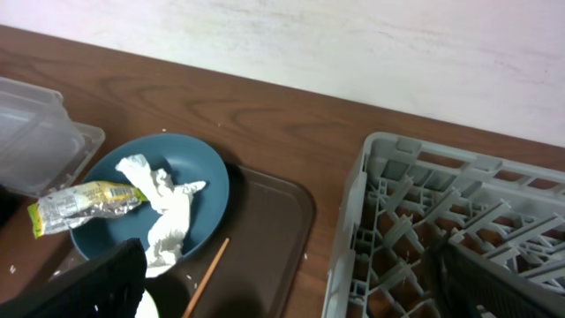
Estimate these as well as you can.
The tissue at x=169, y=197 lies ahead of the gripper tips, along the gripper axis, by 25.8 centimeters.
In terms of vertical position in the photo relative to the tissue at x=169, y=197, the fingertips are further down.
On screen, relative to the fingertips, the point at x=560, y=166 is higher.
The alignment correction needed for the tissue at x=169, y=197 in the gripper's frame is 15.1 centimeters left and 13.9 centimeters down.
